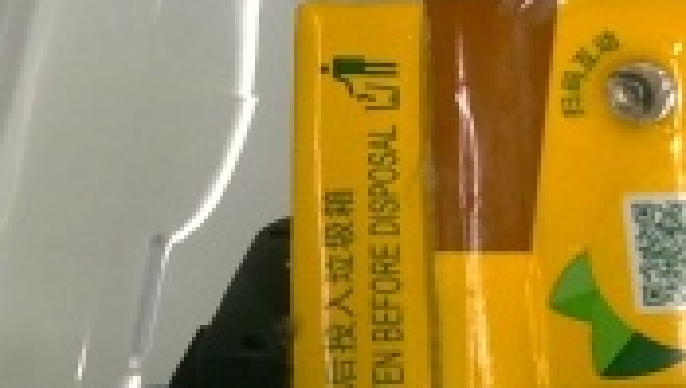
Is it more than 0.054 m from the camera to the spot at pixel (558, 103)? yes
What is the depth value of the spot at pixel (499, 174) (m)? 0.078 m
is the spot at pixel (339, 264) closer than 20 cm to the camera yes
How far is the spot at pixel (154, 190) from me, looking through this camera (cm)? 26.8 cm
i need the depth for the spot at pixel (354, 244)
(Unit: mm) 78 mm
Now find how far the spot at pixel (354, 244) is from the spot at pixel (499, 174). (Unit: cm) 1.5 cm
